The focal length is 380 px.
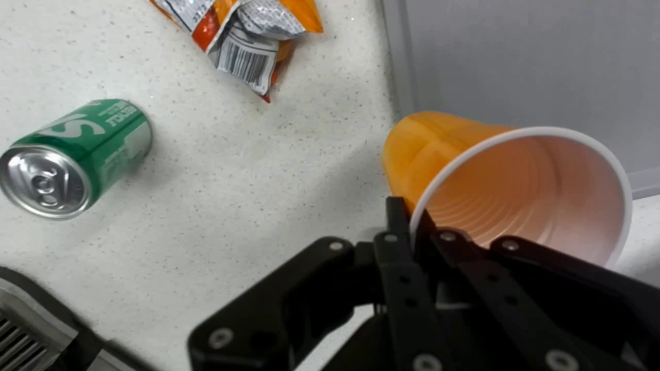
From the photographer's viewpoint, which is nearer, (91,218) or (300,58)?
(300,58)

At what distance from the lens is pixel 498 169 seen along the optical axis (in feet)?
0.699

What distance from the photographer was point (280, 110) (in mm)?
320

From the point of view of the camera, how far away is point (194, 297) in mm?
407

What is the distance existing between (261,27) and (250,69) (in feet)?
0.107

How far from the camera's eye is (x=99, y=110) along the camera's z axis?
10.93 inches

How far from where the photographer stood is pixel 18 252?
0.373 metres

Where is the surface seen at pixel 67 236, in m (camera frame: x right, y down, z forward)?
(-0.258, 0.050, 0.368)

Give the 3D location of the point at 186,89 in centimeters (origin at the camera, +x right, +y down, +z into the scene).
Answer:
(-12.0, -7.9, 31.1)

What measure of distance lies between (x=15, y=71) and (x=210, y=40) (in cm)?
17.5

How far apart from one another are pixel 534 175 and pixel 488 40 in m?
0.157

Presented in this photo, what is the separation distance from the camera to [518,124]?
1.084ft

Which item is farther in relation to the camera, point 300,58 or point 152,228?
point 152,228

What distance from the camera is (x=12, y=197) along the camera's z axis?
232 mm

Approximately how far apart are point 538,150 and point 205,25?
21.6cm

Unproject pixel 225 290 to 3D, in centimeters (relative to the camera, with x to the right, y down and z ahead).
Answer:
(-11.4, 11.2, 40.4)

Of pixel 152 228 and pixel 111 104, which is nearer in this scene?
pixel 111 104

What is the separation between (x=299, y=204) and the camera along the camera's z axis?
14.21 inches

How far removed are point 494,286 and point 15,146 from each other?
0.853 ft

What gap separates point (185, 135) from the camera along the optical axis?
328 millimetres

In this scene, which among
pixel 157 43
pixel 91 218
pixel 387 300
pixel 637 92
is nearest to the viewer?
pixel 387 300

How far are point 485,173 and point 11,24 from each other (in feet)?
1.172

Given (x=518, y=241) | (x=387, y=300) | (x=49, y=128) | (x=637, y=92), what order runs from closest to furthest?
(x=387, y=300) < (x=518, y=241) < (x=49, y=128) < (x=637, y=92)
